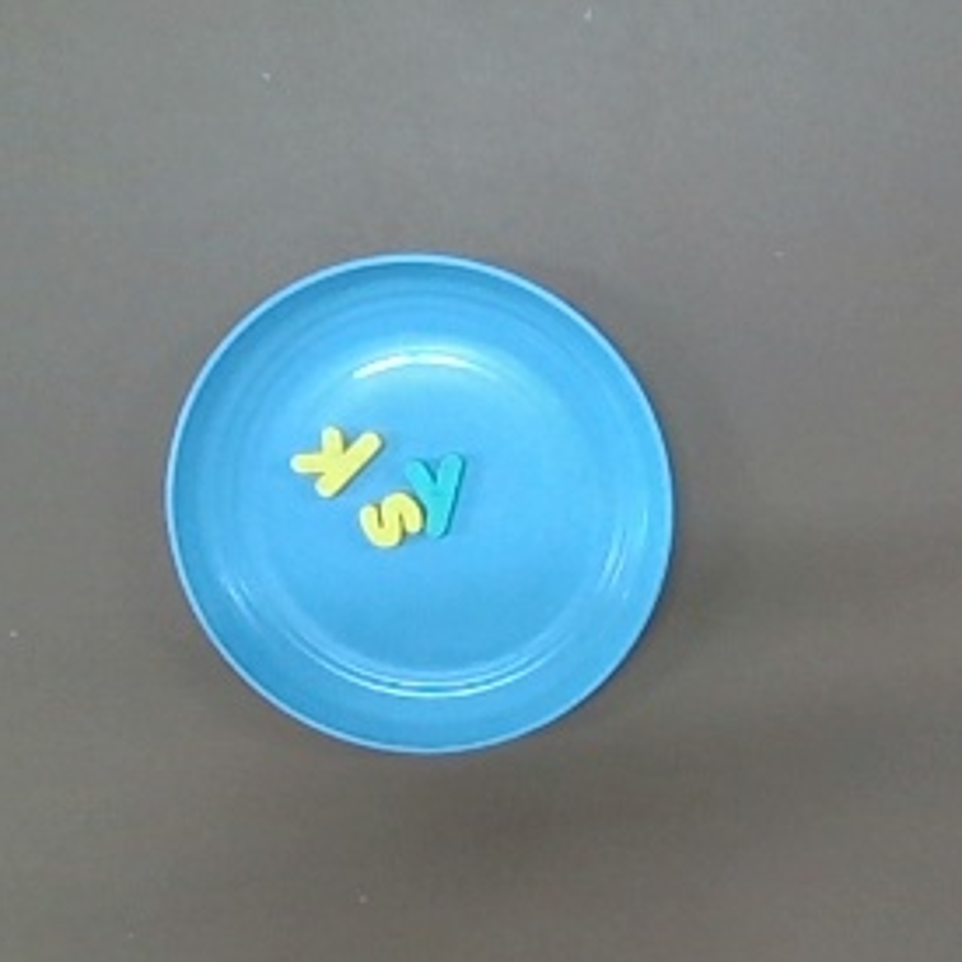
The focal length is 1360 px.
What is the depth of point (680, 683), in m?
0.57
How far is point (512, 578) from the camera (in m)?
0.55
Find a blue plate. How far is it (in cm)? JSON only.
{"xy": [432, 589], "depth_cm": 55.4}
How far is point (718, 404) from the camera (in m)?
0.55
